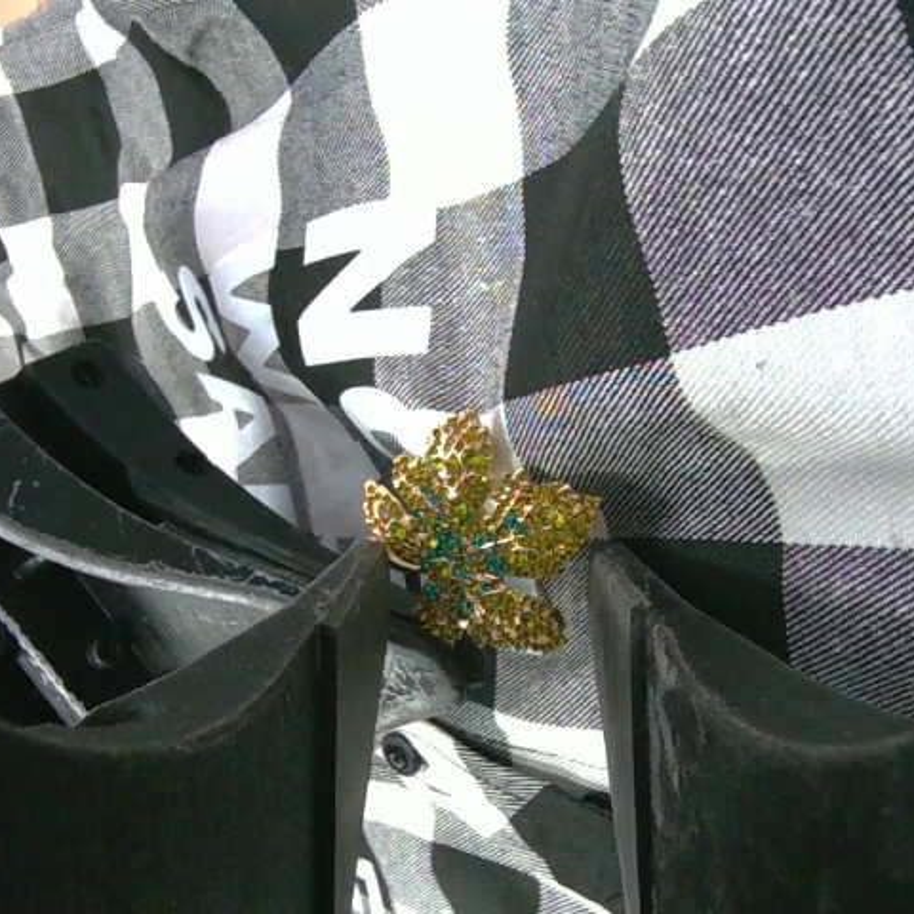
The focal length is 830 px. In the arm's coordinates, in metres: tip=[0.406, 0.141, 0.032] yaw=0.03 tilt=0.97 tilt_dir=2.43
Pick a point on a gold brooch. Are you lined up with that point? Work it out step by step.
Gold brooch: pixel (473, 532)
Going straight down, the gripper lands at: (488, 555)
Gap right in the picture ≈ 0.000 m
Gap up in the picture ≈ 0.006 m
Picture right, in the arm's axes = (cos(yaw), sin(yaw)) = (cos(0.03), sin(0.03)) = (1.000, 0.030)
Picture up, in the arm's axes = (-sin(yaw), cos(yaw)) = (-0.030, 1.000)
Move = gap right × picture right + gap up × picture up = 0.000 × (1.000, 0.030) + 0.006 × (-0.030, 1.000) = (0.000, 0.006) m
New position = tip + move = (0.406, 0.141) + (0.000, 0.006) = (0.406, 0.147) m
Distance to move = √(0.000² + 0.006²) = 0.006 m
Lined up (within 0.02 m)? 0.006 < 0.02, so yes
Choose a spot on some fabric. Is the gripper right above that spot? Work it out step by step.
Fabric: pixel (827, 258)
Going straight down, the gripper lands at: (488, 555)
Gap right in the picture ≈ 0.050 m
Gap up in the picture ≈ 0.054 m
Picture right, in the arm's axes = (cos(yaw), sin(yaw)) = (cos(0.03), sin(0.03)) = (1.000, 0.030)
Picture up, in the arm's axes = (-sin(yaw), cos(yaw)) = (-0.030, 1.000)
Move = gap right × picture right + gap up × picture up = 0.050 × (1.000, 0.030) + 0.054 × (-0.030, 1.000) = (0.048, 0.056) m
New position = tip + move = (0.406, 0.141) + (0.048, 0.056) = (0.454, 0.197) m
Distance to move = √(0.048² + 0.056²) = 0.074 m
Lined up (within 0.02 m)? 0.074 ≥ 0.02, so no
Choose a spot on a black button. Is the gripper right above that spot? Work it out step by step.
Black button: pixel (400, 753)
Going straight down, the gripper lands at: (488, 555)
Gap right in the picture ≈ -0.050 m
Gap up in the picture ≈ -0.077 m
Picture right, in the arm's axes = (cos(yaw), sin(yaw)) = (cos(0.03), sin(0.03)) = (1.000, 0.030)
Picture up, in the arm's axes = (-sin(yaw), cos(yaw)) = (-0.030, 1.000)
Move = gap right × picture right + gap up × picture up = -0.050 × (1.000, 0.030) + (-0.077) × (-0.030, 1.000) = (-0.048, -0.079) m
New position = tip + move = (0.406, 0.141) + (-0.048, -0.079) = (0.358, 0.062) m
Distance to move = √((-0.048)² + (-0.079)²) = 0.092 m
Lined up (within 0.02 m)? 0.092 ≥ 0.02, so no
